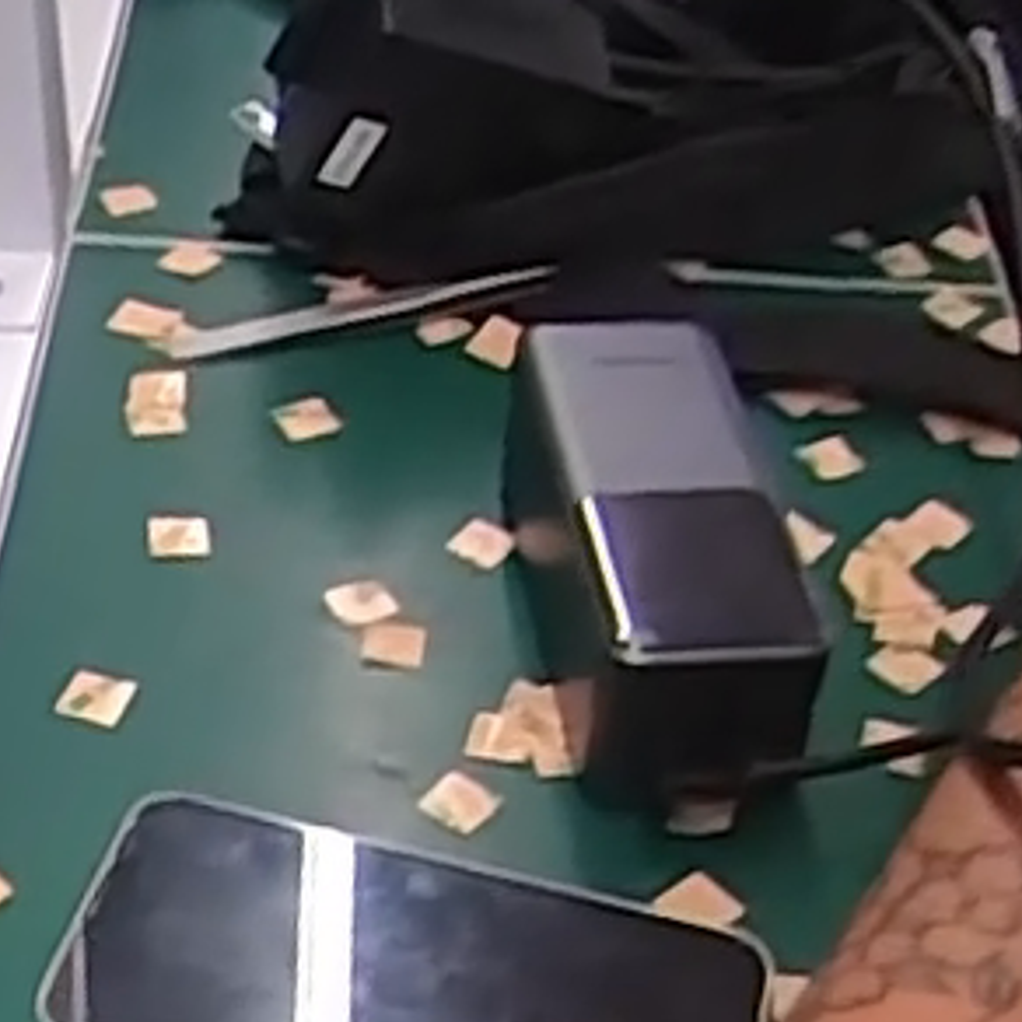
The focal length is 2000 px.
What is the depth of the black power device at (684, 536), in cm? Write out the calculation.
Opposite edges: (567, 323), (725, 776)
True size ≈ 12.0 cm
Size in the image = √((725 - 567)² + (776 - 323)²) = 480 px
Distance from the camera = focal length · true size / size in the image = 2000 · 12.0 / 480 = 50.0 cm
